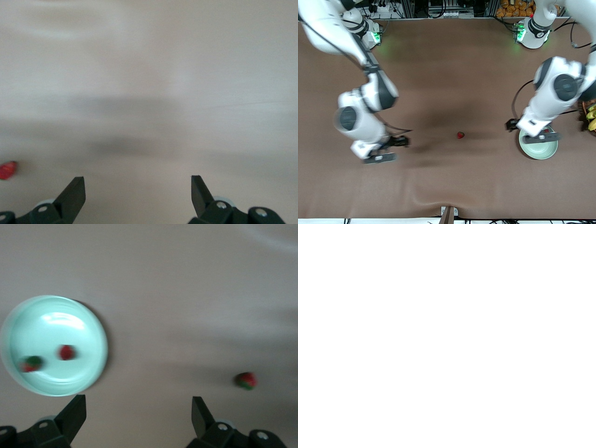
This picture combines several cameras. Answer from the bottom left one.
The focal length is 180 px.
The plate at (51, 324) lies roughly 289 millimetres from the fingertips.
